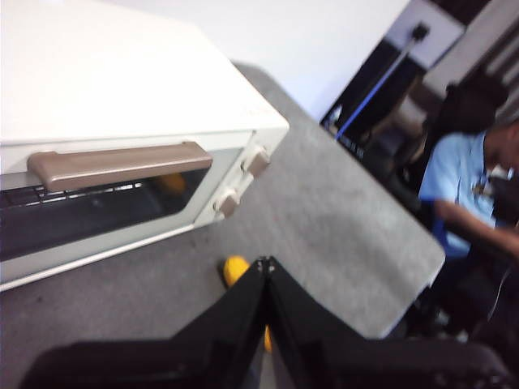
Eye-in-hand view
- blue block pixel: Not in the image.
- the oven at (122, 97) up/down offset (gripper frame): 4.1cm up.
